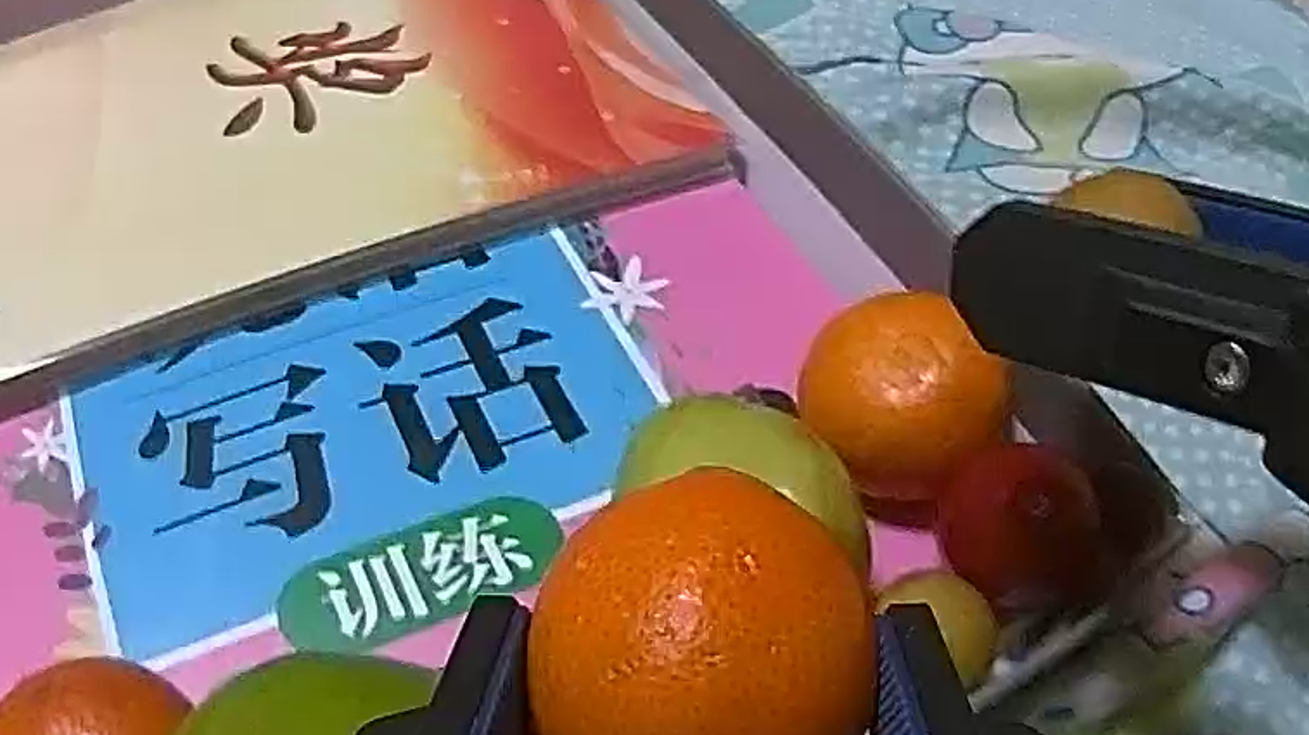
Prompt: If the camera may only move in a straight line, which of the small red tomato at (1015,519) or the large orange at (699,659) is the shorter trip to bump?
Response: the large orange

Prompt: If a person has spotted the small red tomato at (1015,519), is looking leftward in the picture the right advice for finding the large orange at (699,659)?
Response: yes

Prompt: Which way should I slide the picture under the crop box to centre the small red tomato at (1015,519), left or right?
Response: left

